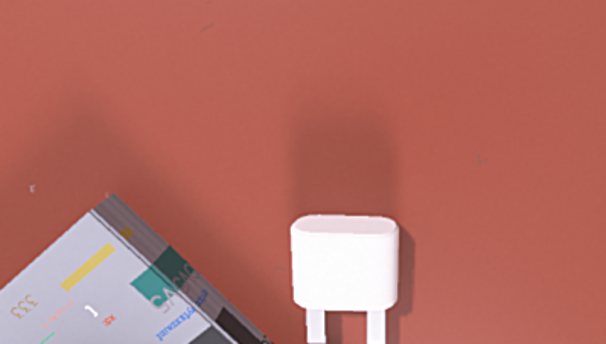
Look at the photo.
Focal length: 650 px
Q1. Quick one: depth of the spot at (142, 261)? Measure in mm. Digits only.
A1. 235

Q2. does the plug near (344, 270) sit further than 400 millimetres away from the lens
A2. no

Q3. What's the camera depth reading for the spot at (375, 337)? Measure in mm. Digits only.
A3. 236

